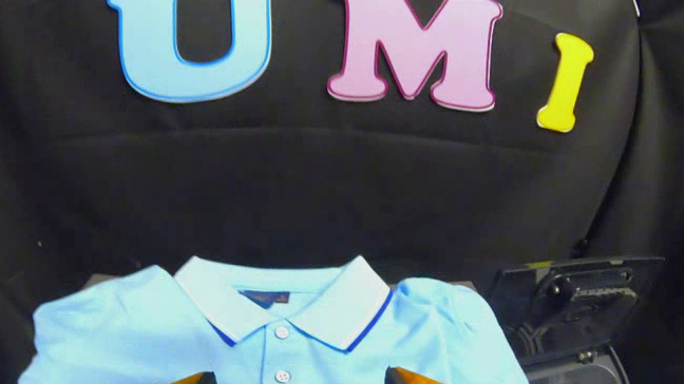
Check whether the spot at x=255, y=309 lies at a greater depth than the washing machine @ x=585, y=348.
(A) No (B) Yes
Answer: A
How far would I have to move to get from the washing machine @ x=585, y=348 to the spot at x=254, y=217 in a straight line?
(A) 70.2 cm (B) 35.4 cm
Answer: A
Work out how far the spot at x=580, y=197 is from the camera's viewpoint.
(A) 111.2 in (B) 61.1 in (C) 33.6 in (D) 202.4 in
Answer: C
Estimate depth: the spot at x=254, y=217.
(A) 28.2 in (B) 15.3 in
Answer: A
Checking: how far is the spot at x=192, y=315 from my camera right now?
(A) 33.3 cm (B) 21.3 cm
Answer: B
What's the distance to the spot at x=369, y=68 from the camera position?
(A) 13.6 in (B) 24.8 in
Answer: B
